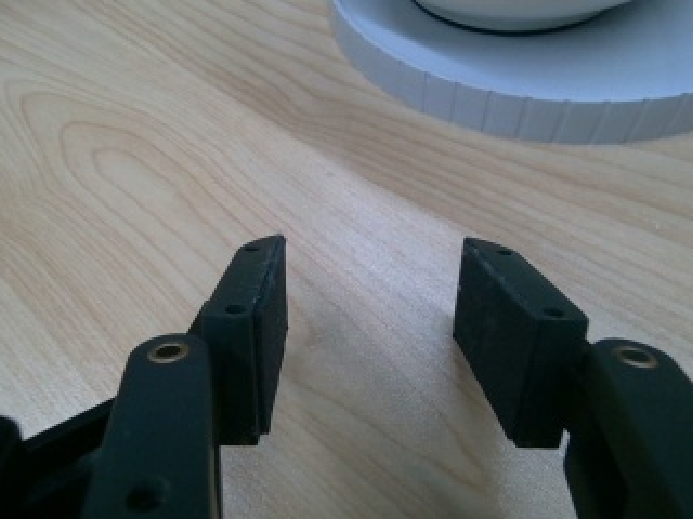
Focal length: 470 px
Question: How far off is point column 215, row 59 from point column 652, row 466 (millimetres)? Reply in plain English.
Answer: The direct distance between point column 652, row 466 and point column 215, row 59 works out to 180 mm.

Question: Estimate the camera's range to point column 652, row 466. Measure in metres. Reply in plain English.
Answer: Point column 652, row 466 sits 0.049 m from the camera.

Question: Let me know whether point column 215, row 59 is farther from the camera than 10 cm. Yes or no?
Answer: Yes

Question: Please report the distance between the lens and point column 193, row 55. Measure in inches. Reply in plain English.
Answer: The camera is separated from point column 193, row 55 by 7.1 in.

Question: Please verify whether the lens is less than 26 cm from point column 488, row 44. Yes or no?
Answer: Yes

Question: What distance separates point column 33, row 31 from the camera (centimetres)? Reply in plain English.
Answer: Along the camera's viewing axis, point column 33, row 31 is 19.9 cm out.

